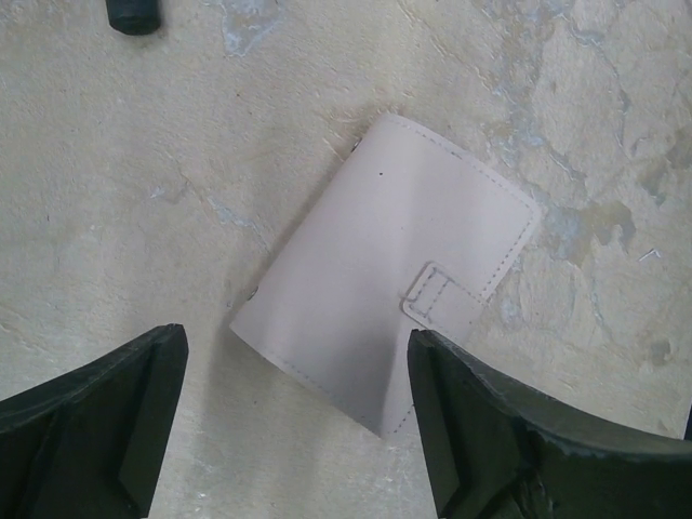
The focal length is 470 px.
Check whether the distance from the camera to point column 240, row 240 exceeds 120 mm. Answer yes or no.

Yes.

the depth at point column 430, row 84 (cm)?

20.6 cm.

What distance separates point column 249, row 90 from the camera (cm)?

19.0 cm.

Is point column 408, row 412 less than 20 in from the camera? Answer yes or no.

Yes.

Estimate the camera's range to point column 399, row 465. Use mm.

203 mm.

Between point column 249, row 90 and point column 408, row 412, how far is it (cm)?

14.5 cm.

